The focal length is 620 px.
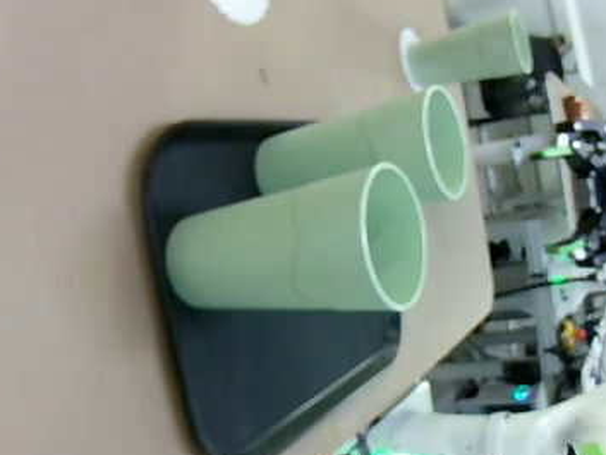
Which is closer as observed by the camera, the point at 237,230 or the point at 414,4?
the point at 237,230

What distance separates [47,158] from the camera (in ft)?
1.153

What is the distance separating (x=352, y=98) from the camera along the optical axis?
68.8 cm

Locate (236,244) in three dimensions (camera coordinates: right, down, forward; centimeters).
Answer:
(-4.1, 1.0, 38.0)

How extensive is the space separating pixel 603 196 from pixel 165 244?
0.429 m

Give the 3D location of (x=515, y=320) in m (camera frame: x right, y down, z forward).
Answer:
(0.824, 0.360, 2.309)

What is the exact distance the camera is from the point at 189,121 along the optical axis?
0.442m

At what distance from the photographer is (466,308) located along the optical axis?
35.31 inches

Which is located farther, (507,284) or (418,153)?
(507,284)

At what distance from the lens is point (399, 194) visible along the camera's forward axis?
1.258ft

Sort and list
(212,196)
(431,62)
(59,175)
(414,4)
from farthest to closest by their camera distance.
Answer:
(414,4)
(431,62)
(212,196)
(59,175)

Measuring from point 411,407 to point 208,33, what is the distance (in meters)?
0.713

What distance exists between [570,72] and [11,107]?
3.311 m

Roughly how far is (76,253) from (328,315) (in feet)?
0.935

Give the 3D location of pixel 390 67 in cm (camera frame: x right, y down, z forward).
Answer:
(11.1, -20.7, 78.5)

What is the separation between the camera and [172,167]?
43.9 cm

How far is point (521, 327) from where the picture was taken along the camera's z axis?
238.4cm

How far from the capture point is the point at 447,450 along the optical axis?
2.901ft

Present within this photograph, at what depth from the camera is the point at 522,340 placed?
2.416 m

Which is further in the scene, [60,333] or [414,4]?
[414,4]

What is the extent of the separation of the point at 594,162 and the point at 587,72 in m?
2.825

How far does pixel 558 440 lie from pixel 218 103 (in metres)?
0.657

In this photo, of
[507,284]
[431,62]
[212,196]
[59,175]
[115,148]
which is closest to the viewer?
[59,175]
